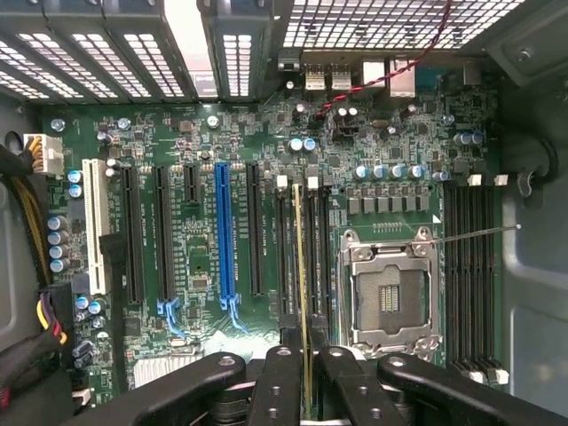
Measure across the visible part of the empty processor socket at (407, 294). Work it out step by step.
Actual span ≈ 6.8 cm
Edges: (351, 291), (439, 296)
Apparent span = √((439 − 351)² + (296 − 291)²) = 88 px
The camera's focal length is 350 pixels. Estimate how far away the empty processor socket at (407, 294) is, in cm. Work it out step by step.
Distance = focal length × actual span ÷ apparent span = 350 × 6.8 ÷ 88 = 27.0 cm
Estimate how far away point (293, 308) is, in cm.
24.9
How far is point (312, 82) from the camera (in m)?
0.232
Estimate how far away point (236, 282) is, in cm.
24.7
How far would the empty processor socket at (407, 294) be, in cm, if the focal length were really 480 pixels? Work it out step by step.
Distance = focal length × actual span ÷ apparent span = 480 × 6.8 ÷ 88 = 37.1 cm
